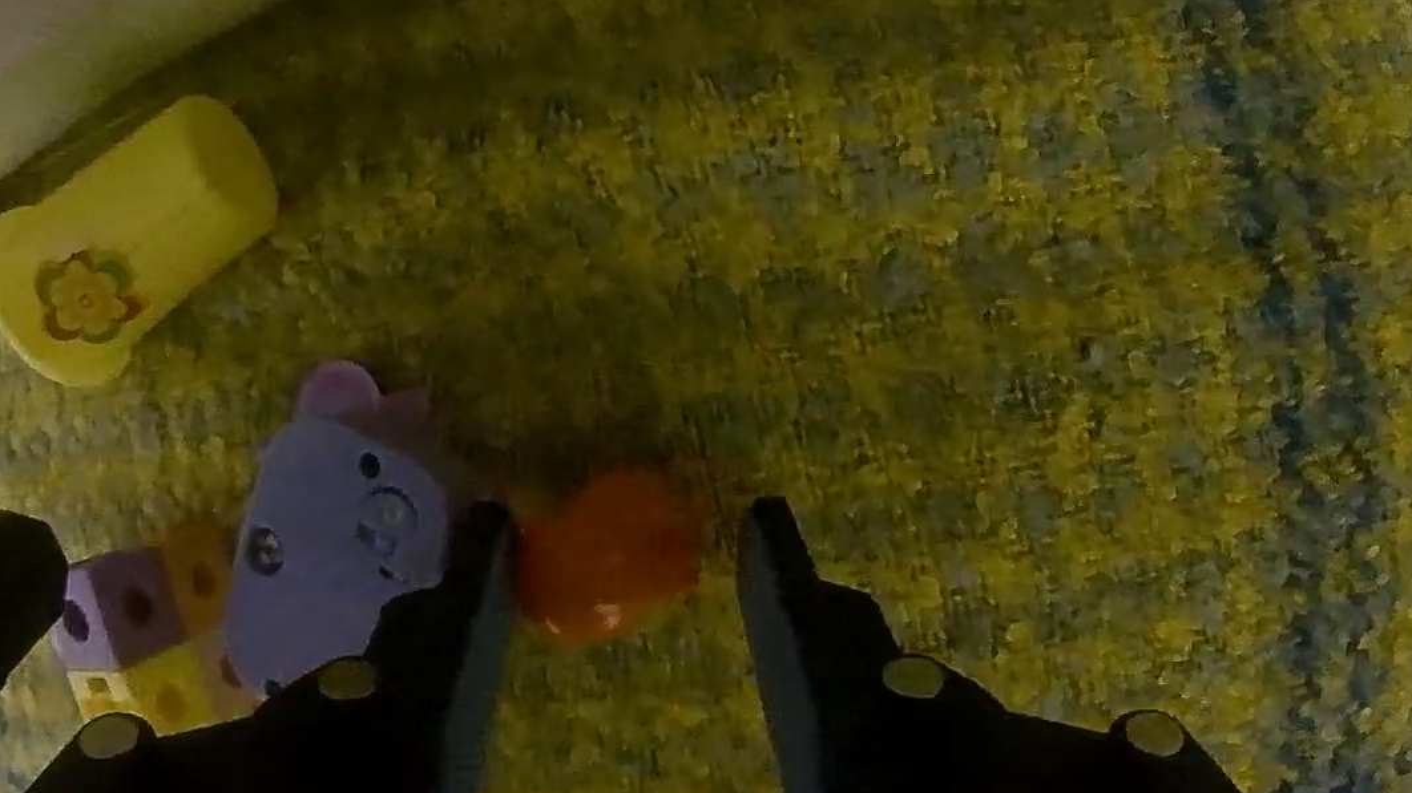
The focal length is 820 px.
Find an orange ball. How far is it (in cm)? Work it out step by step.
Location: (608, 557)
Endpoints: (586, 478), (631, 633)
Apparent span = sqrt((631 - 586)^2 + (633 - 478)^2) = 161 px
Actual span: about 2.5 cm
Depth = focal length * actual span / apparent span = 820 * 2.5 / 161 = 12.7 cm
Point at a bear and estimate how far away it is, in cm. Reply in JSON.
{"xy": [337, 546], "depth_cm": 12.1}
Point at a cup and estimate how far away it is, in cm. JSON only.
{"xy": [124, 238], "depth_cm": 12.7}
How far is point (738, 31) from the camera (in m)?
0.13
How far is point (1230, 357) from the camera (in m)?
0.11
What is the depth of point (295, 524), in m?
0.12
